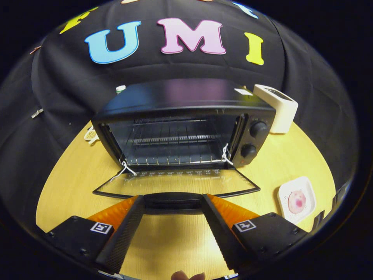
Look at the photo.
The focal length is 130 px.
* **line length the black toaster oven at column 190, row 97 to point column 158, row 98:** 58 millimetres.
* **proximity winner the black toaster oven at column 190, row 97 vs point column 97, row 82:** The black toaster oven at column 190, row 97.
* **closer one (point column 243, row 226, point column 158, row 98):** Point column 243, row 226.
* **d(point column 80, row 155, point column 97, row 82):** 481 millimetres.
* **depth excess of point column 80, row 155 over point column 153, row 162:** 79 millimetres.
